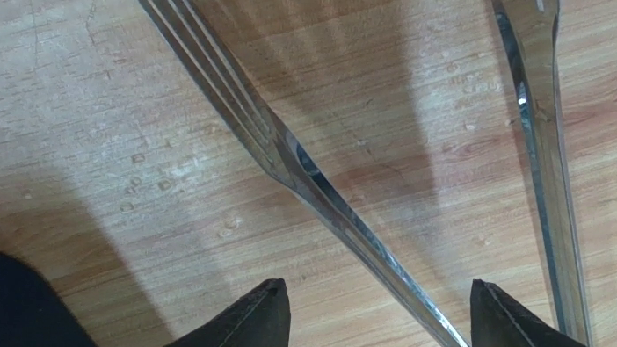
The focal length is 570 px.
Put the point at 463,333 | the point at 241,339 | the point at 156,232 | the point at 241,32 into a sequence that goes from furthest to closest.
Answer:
the point at 463,333
the point at 156,232
the point at 241,32
the point at 241,339

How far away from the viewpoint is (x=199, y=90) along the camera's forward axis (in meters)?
0.148

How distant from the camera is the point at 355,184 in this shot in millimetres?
164

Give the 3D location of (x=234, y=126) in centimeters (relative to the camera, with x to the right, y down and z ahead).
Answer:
(-1.9, -1.2, 15.3)

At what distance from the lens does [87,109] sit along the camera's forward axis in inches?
5.84

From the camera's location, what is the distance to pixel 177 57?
0.144 m

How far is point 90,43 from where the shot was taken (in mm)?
141

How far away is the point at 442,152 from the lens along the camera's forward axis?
161mm

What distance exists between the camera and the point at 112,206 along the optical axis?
161mm

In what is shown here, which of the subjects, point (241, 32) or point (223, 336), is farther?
point (241, 32)

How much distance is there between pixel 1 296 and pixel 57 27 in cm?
7.0

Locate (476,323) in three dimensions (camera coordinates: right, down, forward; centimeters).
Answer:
(4.0, 3.6, 12.8)

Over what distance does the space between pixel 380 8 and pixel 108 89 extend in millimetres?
69

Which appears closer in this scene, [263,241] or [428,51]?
[428,51]

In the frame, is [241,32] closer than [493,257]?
Yes

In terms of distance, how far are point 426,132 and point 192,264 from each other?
79 millimetres

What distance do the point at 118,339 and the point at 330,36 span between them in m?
0.115

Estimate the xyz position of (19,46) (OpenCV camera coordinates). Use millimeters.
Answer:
(-65, -28, 141)

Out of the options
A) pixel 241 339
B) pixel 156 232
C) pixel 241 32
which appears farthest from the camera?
pixel 156 232

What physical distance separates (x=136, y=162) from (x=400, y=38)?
76mm

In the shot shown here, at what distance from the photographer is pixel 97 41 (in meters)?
0.141

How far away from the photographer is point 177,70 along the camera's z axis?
0.146 meters
